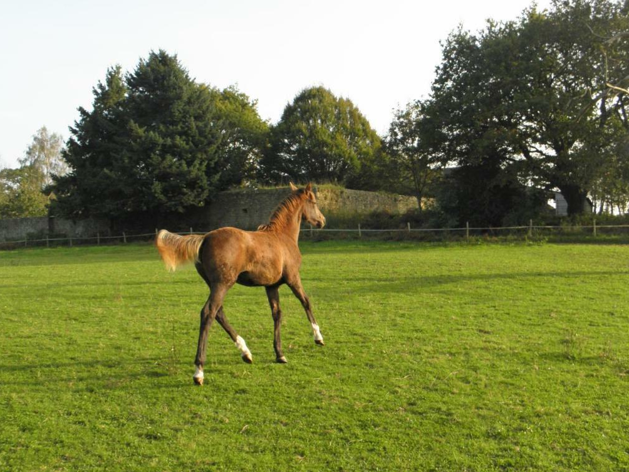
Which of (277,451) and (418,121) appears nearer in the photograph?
(277,451)

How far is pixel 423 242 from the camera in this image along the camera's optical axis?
26524 mm

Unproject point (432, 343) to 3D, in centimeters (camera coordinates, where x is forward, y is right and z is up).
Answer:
(740, 173, -156)

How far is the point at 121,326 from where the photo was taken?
30.1 feet

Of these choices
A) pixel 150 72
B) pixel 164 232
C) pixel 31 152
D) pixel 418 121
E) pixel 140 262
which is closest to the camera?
pixel 164 232

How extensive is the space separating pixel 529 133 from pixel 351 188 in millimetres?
22637

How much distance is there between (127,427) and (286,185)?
35.6 meters

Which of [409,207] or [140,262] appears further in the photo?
[409,207]

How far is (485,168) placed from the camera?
29632mm

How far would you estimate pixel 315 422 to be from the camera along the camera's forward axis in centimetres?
475

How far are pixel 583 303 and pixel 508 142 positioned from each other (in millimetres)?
18170

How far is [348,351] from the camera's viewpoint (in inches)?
280

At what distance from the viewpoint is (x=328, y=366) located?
6430 mm

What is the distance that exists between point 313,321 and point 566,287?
314 inches

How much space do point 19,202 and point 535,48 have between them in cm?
4785

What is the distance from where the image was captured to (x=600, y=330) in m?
7.97

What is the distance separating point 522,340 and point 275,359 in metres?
3.64

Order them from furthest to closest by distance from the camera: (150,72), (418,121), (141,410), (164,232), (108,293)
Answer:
(150,72), (418,121), (108,293), (164,232), (141,410)

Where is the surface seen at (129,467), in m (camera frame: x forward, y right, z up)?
(4.04, -1.42, -1.79)

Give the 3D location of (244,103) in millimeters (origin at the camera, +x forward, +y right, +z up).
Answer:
(57009, -7835, 14958)

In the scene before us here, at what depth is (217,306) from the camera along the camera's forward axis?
6045 millimetres

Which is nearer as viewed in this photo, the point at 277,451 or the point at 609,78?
the point at 277,451

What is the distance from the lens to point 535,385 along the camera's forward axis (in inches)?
217
